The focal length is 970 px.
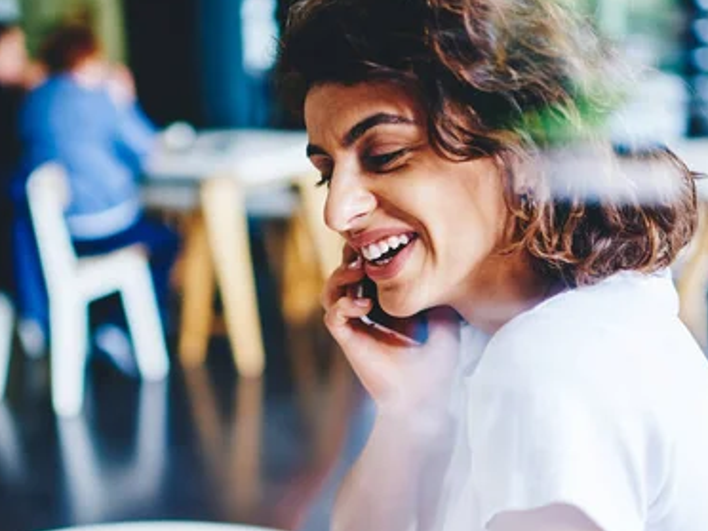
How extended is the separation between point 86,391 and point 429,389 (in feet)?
8.40

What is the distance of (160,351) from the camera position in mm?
3354

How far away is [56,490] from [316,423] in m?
0.78

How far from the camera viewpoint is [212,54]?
631 cm

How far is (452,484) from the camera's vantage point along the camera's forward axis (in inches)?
30.4

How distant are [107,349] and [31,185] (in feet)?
2.83

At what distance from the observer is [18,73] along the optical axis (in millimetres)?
3517

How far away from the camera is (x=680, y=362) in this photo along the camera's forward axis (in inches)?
24.7

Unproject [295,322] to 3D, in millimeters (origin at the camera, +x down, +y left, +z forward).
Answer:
(236, 241, 3990)

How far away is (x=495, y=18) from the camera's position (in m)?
0.63

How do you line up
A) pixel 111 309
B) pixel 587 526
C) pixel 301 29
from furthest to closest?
pixel 111 309, pixel 301 29, pixel 587 526

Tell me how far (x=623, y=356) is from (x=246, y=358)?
2.87 meters

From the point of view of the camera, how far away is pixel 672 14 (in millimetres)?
3897

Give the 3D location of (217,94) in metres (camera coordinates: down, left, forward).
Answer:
(-1.13, 0.90, 6.37)

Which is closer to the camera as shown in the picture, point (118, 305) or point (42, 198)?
point (42, 198)

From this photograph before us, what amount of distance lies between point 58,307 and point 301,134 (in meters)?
2.39

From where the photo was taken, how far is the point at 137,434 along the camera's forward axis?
281 centimetres

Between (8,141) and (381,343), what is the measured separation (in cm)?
272

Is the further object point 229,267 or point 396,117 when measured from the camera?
point 229,267

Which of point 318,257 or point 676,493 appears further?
point 318,257

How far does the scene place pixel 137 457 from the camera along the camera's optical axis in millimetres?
2644

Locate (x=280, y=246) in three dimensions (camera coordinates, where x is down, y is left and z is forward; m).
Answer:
(-0.09, 0.33, 4.36)

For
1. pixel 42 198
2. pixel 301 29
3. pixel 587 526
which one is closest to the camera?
pixel 587 526
